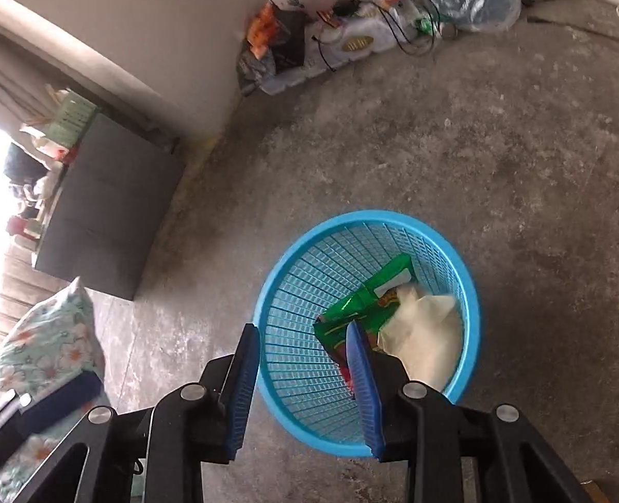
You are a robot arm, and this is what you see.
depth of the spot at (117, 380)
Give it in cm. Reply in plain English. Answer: Its depth is about 93 cm.
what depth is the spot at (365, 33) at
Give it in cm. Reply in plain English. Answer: Around 69 cm.
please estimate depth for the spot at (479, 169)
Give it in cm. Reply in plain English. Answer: Looks like 48 cm.
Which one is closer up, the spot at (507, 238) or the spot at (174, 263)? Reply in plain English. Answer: The spot at (507, 238), by the look of it.
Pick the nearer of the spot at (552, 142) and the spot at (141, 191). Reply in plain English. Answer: Going with the spot at (552, 142).
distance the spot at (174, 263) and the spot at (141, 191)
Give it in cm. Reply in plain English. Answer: approx 31 cm
